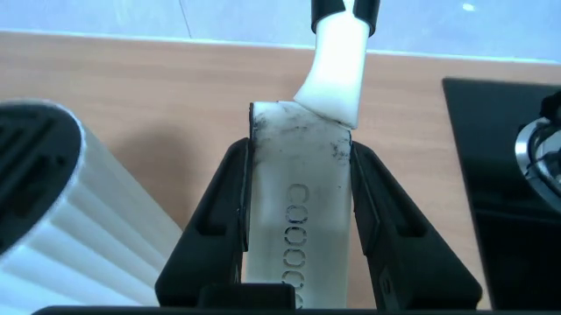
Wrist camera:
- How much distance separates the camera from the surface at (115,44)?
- Estimated at 25.9 inches.
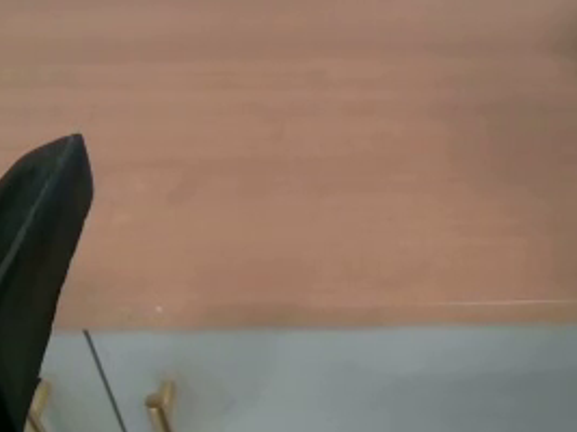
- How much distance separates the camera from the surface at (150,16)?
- Estimated at 23.1 inches.
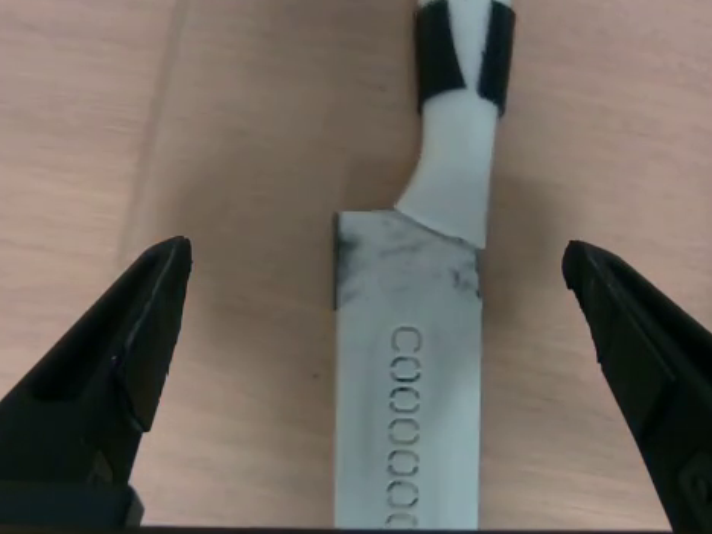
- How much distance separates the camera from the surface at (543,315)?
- Estimated at 6.9 inches.
